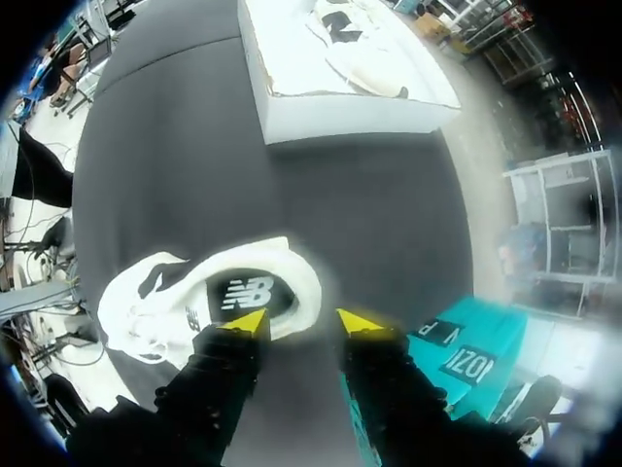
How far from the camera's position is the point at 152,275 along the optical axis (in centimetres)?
16.6

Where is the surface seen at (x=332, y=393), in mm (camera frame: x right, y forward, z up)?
(44, 251, -250)

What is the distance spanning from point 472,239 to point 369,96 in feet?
1.11

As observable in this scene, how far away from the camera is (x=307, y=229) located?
0.25 meters

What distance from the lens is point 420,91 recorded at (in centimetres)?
22.7

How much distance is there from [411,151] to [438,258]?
7.12 inches

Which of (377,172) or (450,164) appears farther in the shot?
(450,164)

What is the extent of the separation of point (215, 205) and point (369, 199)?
198 millimetres

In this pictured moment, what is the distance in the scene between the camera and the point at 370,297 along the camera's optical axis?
0.858ft

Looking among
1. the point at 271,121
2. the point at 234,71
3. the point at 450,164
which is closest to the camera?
the point at 271,121

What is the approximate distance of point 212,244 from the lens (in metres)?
0.23

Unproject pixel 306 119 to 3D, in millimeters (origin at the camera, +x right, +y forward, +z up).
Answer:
(2, 193, 122)

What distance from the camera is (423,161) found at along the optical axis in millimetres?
285

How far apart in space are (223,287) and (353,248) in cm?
16.3

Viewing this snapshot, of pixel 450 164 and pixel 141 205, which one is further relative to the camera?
pixel 450 164

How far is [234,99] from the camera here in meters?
0.23

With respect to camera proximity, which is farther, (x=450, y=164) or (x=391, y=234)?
(x=450, y=164)

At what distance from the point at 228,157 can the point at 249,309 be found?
18.1 cm

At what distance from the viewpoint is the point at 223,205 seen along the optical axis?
0.752 ft

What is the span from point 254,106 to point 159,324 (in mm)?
283

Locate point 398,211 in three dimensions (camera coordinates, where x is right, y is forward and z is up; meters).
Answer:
(0.135, 0.272, 0.033)

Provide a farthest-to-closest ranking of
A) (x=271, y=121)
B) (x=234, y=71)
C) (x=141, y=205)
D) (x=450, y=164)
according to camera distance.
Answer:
(x=450, y=164) > (x=234, y=71) > (x=141, y=205) > (x=271, y=121)

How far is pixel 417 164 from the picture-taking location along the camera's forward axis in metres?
0.28
